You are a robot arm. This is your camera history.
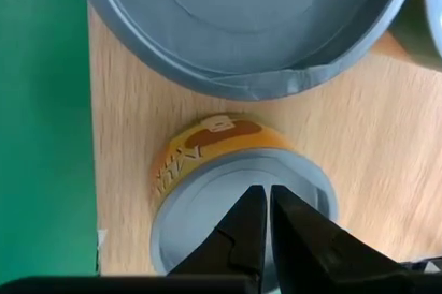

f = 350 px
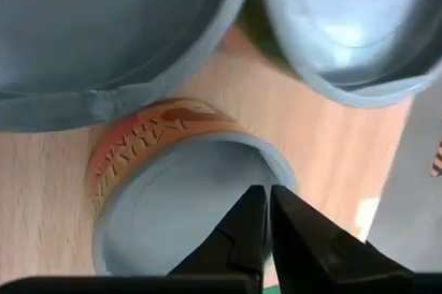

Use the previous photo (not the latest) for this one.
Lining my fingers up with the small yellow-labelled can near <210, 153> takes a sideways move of 2.0 centimeters to the left.
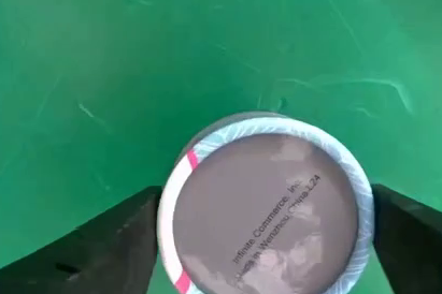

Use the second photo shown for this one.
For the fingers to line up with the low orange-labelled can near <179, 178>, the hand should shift 3.0 centimeters to the left.
